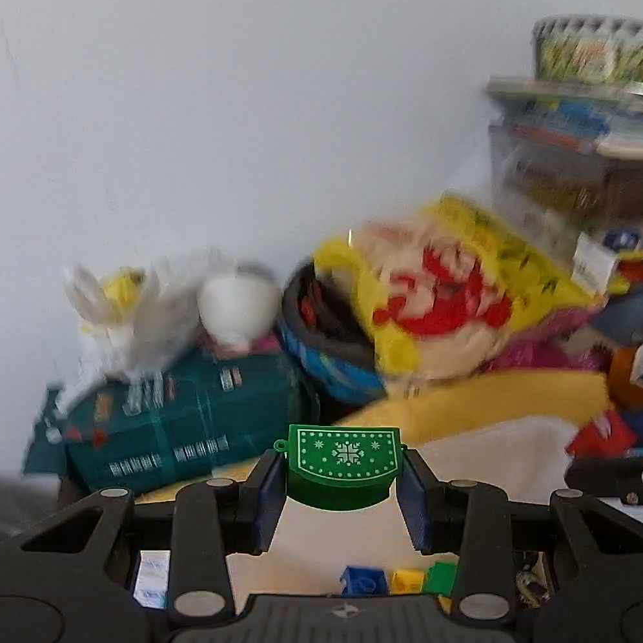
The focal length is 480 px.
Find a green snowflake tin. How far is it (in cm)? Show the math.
Pixel: (345, 462)
Edges: (340, 511), (343, 428)
Span in the image = √((343 - 340)² + (511 - 428)²) = 83 px
Physical span ≈ 2.6 cm
Distance from the camera = focal length × physical span / span in the image = 480 × 2.6 / 83 = 15.0 cm
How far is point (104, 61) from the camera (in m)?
0.429
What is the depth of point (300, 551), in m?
0.328
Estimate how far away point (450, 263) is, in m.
0.461
